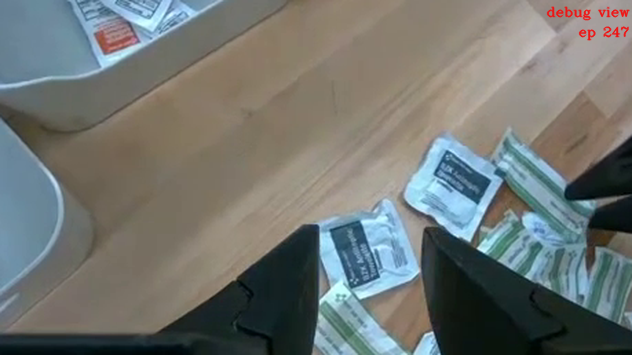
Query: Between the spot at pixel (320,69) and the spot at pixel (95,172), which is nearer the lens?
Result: the spot at pixel (95,172)
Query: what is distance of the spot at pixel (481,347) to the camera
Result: roughly 7.3 cm
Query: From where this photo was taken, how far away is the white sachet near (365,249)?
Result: roughly 26.2 cm
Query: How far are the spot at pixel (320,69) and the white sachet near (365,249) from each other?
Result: roughly 11.7 cm
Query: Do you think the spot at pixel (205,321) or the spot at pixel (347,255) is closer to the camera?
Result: the spot at pixel (205,321)
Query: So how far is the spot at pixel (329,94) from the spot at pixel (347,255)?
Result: roughly 10.1 cm
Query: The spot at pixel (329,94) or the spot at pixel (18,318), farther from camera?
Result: the spot at pixel (329,94)
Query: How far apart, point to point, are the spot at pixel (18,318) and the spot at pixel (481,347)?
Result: roughly 23.3 cm
